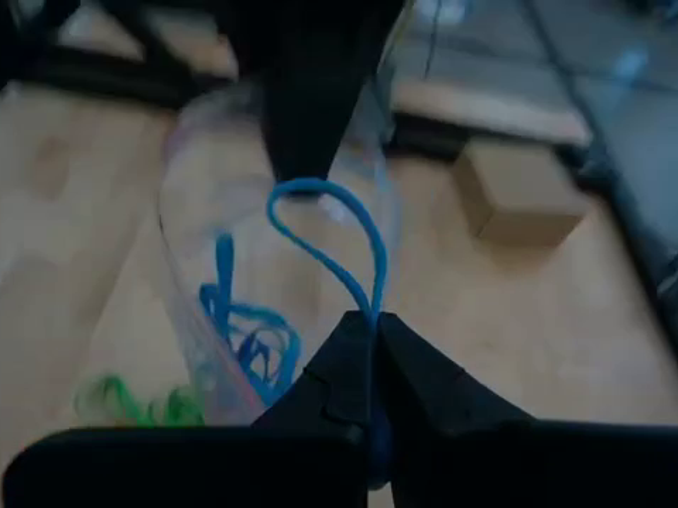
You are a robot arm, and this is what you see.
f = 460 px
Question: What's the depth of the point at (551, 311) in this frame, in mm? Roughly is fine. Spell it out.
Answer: Four hundred fifty-six millimetres

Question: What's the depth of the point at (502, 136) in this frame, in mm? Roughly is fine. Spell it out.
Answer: Six hundred eight millimetres

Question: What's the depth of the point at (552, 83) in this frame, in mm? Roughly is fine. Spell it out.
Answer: Two thousand six hundred twenty-eight millimetres

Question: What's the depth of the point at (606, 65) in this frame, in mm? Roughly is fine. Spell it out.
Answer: Two thousand nine hundred thirty-one millimetres

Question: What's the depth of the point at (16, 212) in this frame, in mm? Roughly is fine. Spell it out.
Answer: Four hundred millimetres

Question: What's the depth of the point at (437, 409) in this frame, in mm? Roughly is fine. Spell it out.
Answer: Sixty-three millimetres

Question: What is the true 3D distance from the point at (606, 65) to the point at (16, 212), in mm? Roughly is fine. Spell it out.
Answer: Three thousand four hundred nine millimetres

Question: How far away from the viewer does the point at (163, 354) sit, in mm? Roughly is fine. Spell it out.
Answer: Three hundred forty-six millimetres

